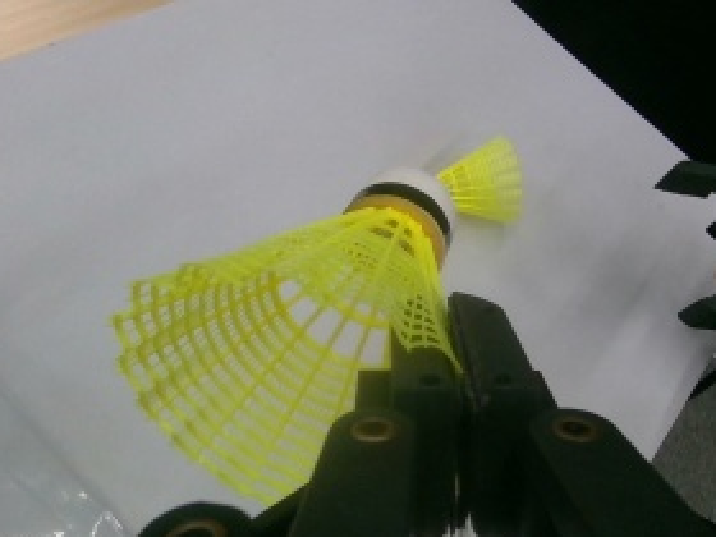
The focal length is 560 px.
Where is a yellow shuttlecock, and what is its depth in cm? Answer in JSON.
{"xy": [482, 180], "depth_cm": 39.3}
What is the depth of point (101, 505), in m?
0.278
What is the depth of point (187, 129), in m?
0.387
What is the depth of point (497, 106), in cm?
49.2
